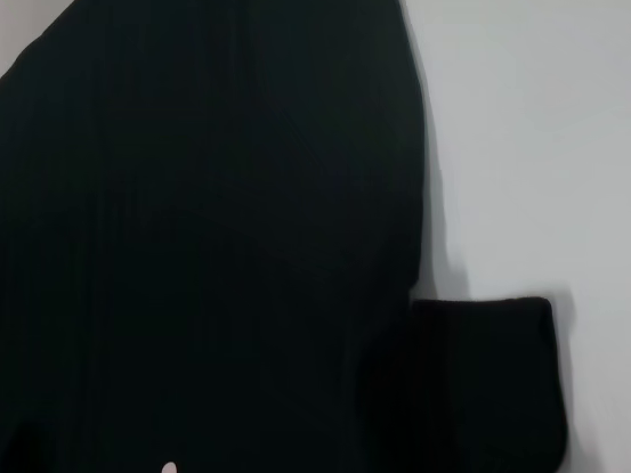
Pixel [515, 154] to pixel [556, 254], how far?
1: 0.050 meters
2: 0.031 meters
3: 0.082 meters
1
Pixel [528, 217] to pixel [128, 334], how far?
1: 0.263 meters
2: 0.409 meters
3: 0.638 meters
1
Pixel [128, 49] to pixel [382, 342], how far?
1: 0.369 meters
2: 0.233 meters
1
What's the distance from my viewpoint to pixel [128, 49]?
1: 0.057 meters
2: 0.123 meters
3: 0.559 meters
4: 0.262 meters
3
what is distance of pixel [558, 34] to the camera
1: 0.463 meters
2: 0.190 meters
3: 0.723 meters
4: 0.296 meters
4
